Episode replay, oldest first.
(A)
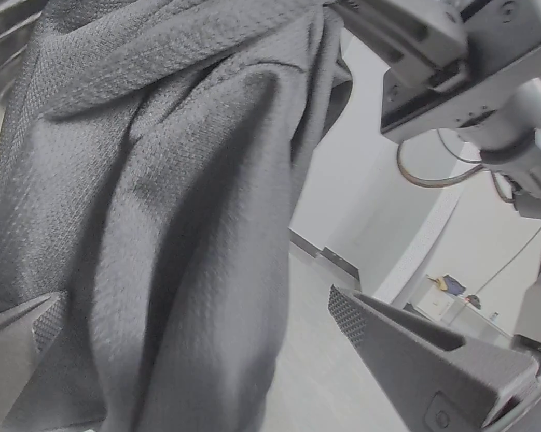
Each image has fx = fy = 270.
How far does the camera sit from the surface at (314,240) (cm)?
Roughly 264.8 cm
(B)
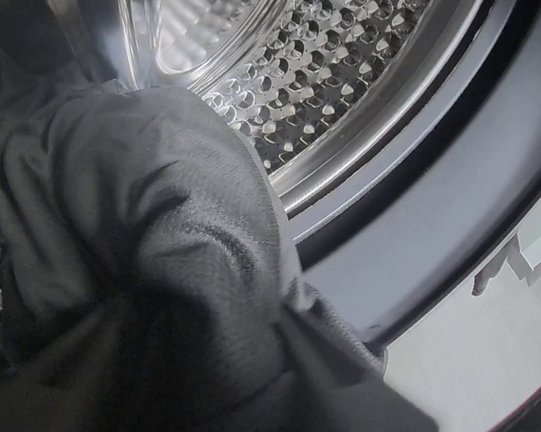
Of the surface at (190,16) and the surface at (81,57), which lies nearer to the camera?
The surface at (81,57)
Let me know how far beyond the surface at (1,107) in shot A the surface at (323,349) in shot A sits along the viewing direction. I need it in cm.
Roughly 97.3 cm
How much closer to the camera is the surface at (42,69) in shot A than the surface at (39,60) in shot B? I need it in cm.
10.4 cm
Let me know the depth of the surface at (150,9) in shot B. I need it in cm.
Roughly 18.3 cm
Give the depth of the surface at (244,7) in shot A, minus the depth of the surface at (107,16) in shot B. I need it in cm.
-10.5 cm
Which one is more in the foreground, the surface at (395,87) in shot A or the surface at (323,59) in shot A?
The surface at (323,59) in shot A
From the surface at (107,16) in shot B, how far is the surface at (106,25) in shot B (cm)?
Roughly 0.8 cm
